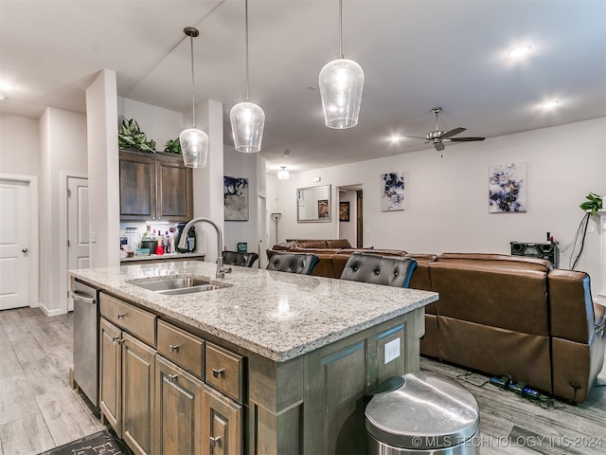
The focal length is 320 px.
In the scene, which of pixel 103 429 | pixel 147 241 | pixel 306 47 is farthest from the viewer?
pixel 147 241

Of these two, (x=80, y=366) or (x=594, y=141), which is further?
(x=594, y=141)

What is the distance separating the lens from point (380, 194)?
8.04 m

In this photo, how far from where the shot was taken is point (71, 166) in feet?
15.8

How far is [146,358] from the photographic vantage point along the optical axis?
59.0 inches

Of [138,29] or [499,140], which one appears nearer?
[138,29]

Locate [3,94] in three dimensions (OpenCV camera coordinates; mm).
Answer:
(-3831, -1701, 4109)

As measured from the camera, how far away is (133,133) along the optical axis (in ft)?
12.9

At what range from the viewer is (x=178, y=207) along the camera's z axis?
4355 millimetres

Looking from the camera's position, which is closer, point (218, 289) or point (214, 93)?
point (218, 289)

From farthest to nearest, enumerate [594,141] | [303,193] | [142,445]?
[303,193] > [594,141] > [142,445]

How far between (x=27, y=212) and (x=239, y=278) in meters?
4.98

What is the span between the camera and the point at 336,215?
8.94 m

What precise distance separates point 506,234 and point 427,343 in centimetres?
430

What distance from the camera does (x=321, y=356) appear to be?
1.00m

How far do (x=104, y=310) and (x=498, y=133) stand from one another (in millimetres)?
6704

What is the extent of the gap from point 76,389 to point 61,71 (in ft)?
10.7

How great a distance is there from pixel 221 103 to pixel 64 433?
3859 mm

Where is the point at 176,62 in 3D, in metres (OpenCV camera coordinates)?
(-1.33, -1.74, 3.38)

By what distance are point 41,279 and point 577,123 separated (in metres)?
9.06

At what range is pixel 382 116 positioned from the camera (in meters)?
5.04

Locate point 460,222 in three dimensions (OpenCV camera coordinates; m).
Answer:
(3.29, -0.11, 6.71)

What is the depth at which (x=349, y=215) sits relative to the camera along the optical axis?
10320mm
